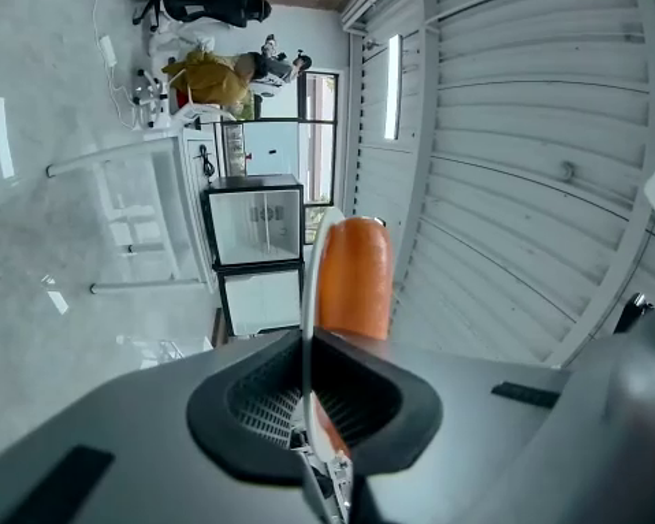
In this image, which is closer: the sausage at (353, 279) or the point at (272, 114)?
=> the sausage at (353, 279)
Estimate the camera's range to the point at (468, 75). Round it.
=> ~122 centimeters
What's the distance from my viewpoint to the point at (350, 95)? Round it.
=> ~283 centimeters
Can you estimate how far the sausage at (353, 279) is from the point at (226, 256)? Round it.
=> ~101 centimeters
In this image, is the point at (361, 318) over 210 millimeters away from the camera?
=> no
